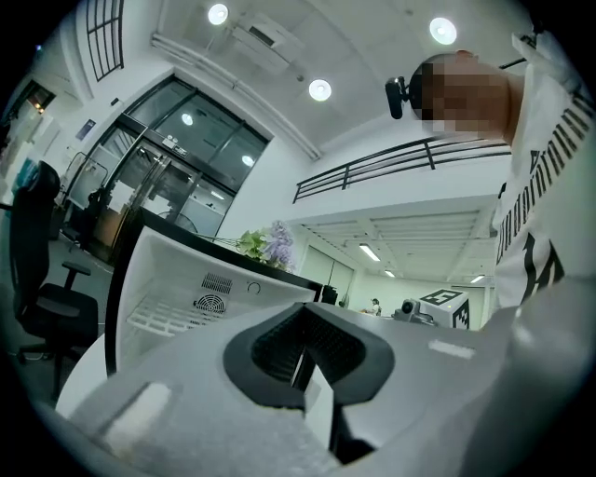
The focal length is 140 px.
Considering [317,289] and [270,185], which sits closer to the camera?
[317,289]

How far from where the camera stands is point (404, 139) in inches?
78.16

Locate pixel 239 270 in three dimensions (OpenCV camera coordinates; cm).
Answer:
(-10.9, 6.6, 23.4)

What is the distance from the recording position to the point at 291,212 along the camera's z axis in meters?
3.323

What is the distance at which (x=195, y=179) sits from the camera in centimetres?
242.0

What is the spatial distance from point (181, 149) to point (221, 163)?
940 millimetres

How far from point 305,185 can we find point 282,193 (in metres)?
0.644

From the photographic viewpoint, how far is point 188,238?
184 millimetres

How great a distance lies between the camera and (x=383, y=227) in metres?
2.551

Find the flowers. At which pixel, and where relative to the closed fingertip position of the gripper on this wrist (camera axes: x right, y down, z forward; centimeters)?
(270, 244), offset (-7.6, -2.9, 20.0)

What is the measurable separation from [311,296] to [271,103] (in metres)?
4.482

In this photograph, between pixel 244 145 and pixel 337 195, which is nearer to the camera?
pixel 337 195

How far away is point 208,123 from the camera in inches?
98.02

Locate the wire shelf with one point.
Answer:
[163,320]

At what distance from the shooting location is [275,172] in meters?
3.374

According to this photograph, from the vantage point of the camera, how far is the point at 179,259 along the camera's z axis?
1.006 feet

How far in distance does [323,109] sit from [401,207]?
122.67 inches

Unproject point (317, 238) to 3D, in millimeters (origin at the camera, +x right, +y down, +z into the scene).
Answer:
(489, 166, 4250)

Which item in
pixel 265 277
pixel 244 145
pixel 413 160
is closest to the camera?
pixel 265 277

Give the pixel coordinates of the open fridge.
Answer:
[131,270]
